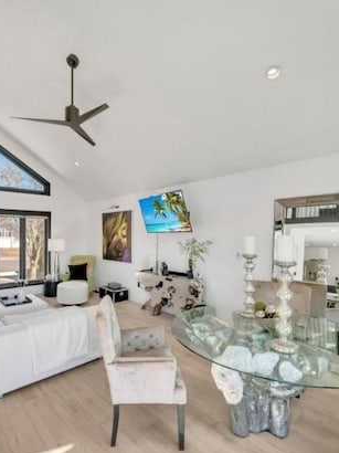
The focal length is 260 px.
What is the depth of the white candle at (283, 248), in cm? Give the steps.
Edge pixels: (285, 234), (285, 263)
True span ≈ 20.8 cm
Span in pixels = 263 - 234 = 29 px
Depth = focal length · true span / span in pixels = 260 · 20.8 / 29 = 186.5 cm
